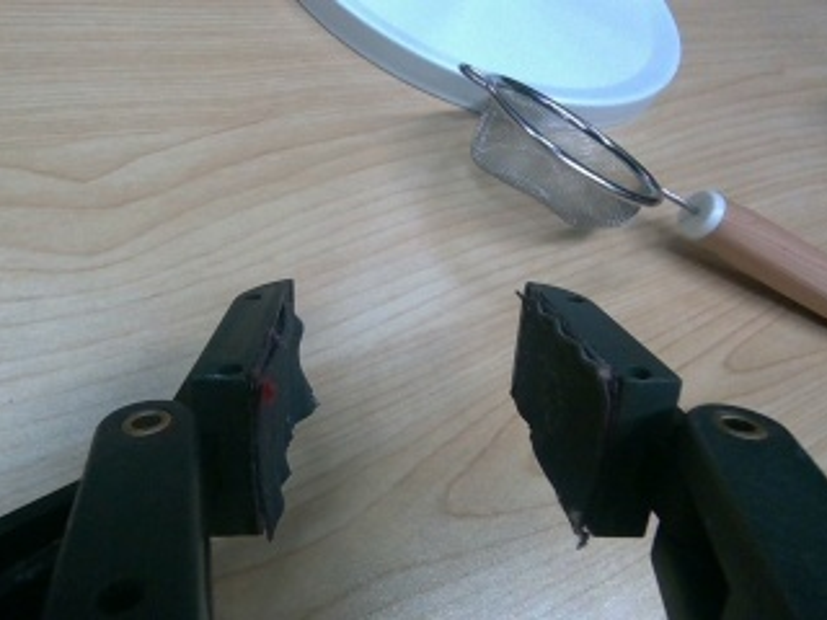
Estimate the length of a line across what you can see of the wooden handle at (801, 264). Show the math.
Real size ~ 1.8 cm
Edge pixels: (786, 293), (812, 246)
Apparent size = sqrt((812 - 786)**2 + (293 - 246)**2) = 54 px
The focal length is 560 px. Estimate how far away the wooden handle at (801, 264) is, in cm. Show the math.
Distance from the camera = focal length * real size / apparent size = 560 * 1.8 / 54 = 18.7 cm
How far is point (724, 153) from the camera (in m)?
0.26
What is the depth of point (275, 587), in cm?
11.7
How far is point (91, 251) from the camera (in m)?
0.14
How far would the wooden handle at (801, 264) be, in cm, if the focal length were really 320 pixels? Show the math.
Distance from the camera = focal length * real size / apparent size = 320 * 1.8 / 54 = 10.7 cm
